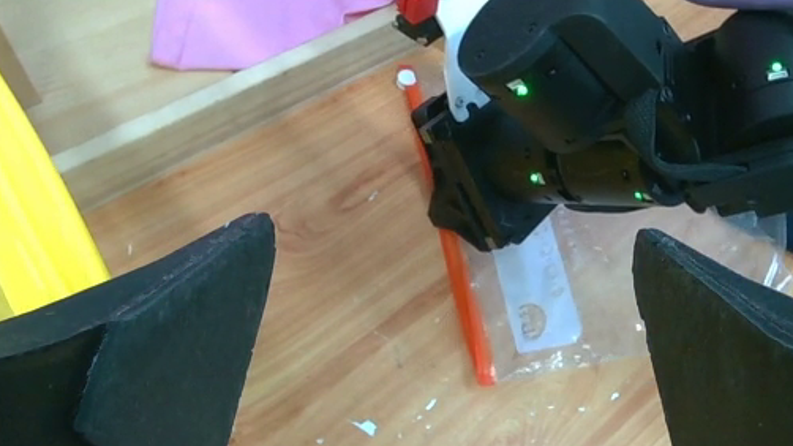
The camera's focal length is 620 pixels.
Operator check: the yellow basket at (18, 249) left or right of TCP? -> Left
